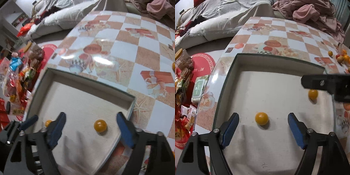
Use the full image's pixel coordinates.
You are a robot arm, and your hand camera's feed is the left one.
**How much distance separates the camera from the surface at x=103, y=28?**
approximately 23.0cm

**what's the real distance the tray near x=90, y=80 to the worktop near x=133, y=44**
approximately 15.9cm

**How far off is the worktop near x=133, y=44 from whoever took this picture?**
approximately 17.4cm

**Distance from camera: which is greater, the surface at x=37, y=66 or the surface at x=72, y=130?**
the surface at x=37, y=66

**Let me know the depth of the tray near x=90, y=80.**
approximately 14.6cm

**What's the range from the camera to the surface at x=128, y=53?**
approximately 17.1cm

**What's farther from the viewpoint: the surface at x=61, y=114 or the surface at x=41, y=43?**
the surface at x=41, y=43

**What's the straight distance from the surface at x=61, y=114 over to the surface at x=103, y=28?**
approximately 28.5cm

